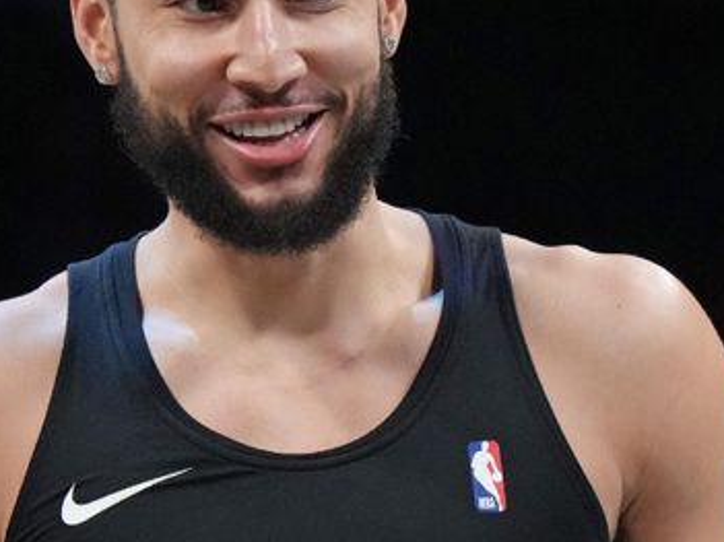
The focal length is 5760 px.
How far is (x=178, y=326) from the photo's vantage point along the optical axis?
6021 millimetres

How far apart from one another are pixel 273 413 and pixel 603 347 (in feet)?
1.16

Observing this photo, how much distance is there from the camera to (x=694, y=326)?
6018mm

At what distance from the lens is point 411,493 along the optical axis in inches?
225

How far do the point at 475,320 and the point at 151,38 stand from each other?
0.45m

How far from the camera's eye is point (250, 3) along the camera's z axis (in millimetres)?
5750

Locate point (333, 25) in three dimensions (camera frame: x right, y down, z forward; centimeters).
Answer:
(-3, -25, 579)

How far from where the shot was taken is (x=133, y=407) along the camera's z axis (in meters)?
5.83

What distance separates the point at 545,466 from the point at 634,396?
0.17 m

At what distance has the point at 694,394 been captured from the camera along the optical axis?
234 inches

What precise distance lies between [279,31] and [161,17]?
0.56 feet

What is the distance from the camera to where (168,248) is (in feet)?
20.2

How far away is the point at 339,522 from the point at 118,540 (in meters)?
0.22

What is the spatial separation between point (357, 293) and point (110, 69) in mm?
357

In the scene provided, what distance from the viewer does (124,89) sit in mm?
6029

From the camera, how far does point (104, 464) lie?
5761 mm

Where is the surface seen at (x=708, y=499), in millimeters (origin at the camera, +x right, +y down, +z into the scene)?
(359, 237, 5970)

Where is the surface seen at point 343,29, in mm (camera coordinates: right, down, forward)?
(-19, -243, 5798)
